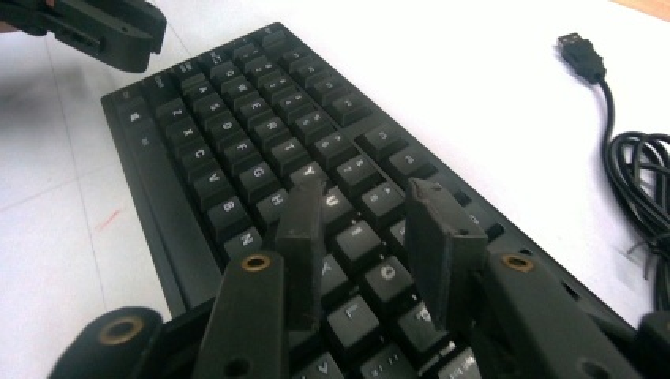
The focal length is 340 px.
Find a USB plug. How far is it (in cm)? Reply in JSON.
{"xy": [580, 56], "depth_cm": 21.4}
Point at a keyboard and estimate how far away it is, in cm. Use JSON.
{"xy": [247, 122], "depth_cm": 17.8}
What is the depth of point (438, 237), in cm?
7.6
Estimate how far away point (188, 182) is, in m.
0.161
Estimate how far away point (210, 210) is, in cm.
14.7
